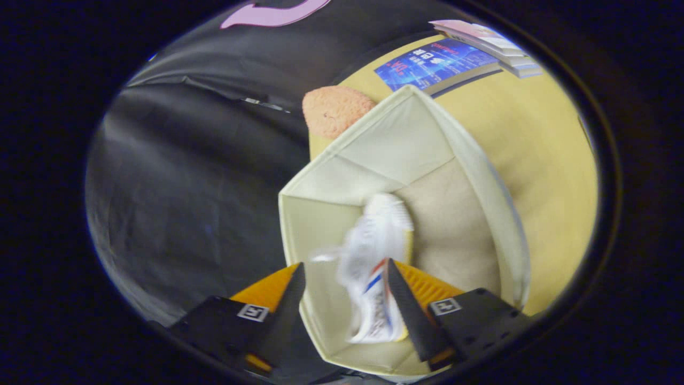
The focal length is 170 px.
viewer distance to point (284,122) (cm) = 60
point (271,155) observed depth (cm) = 52
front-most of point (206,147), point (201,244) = point (201,244)
